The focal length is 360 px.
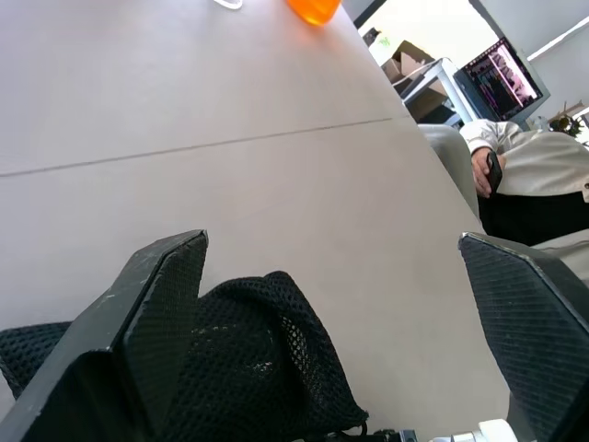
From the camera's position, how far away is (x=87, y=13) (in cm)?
25.6

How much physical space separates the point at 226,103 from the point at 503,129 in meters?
1.045

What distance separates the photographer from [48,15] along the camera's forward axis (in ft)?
0.763

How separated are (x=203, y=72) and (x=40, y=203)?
189mm

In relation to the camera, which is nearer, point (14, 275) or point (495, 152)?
point (14, 275)

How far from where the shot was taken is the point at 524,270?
0.074 metres

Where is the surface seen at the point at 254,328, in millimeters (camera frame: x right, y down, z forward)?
(-20, 52, 177)

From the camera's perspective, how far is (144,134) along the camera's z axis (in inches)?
9.49

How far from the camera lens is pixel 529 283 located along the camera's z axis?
7.2 centimetres

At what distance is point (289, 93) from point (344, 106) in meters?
0.108

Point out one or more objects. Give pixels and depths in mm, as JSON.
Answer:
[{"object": "seated person", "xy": [534, 176], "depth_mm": 980}]

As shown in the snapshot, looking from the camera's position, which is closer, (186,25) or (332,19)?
(186,25)

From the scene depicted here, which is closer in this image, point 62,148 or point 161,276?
point 161,276

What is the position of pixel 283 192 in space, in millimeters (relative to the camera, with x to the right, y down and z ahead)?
(-10, -26, 311)

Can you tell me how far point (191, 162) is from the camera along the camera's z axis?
0.845 ft

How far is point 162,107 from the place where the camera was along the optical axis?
263mm

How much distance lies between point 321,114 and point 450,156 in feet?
1.460

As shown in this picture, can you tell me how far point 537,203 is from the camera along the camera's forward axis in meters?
0.974
